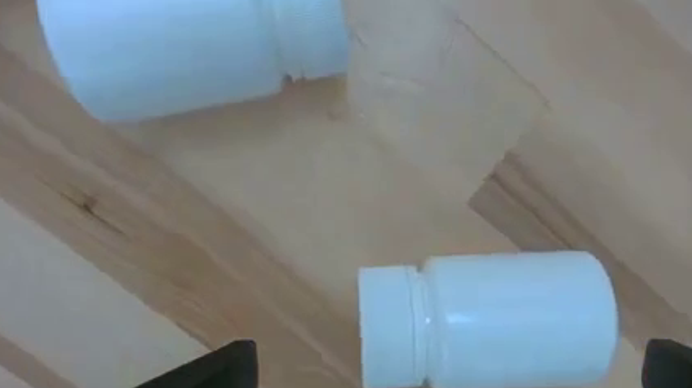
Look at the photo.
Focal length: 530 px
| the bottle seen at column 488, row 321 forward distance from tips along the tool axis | 0.03 m |
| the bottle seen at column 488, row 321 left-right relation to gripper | right |
